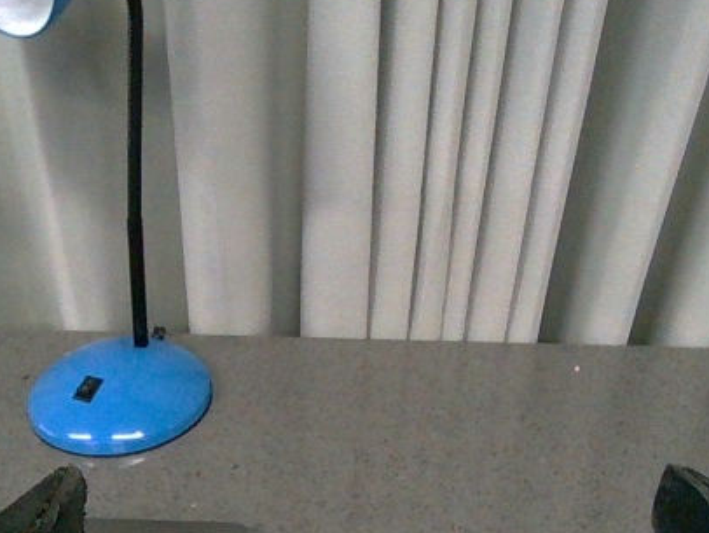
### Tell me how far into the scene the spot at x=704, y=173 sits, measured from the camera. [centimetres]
60.5 centimetres.

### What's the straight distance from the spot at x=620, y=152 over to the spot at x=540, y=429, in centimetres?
23.1 centimetres.

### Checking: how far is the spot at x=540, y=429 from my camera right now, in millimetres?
528 millimetres.

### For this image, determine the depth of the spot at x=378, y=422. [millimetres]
526 millimetres.

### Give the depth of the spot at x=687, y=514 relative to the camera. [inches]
3.7 inches.

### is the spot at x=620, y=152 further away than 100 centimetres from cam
No.

